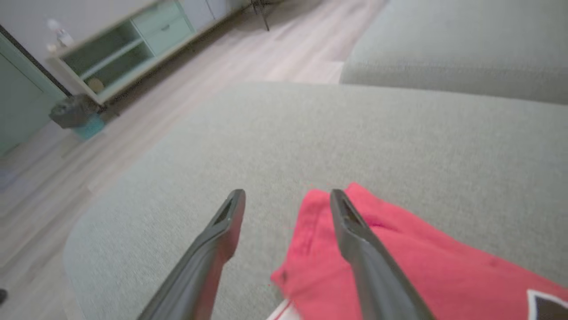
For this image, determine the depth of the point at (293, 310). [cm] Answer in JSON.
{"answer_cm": 18.1}

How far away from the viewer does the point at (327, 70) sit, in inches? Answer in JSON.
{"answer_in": 47.3}

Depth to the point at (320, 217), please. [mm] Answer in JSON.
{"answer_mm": 187}

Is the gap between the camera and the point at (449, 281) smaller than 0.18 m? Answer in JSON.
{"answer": true}

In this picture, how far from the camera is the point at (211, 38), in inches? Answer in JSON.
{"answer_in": 89.0}

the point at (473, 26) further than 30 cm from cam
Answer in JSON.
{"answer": true}

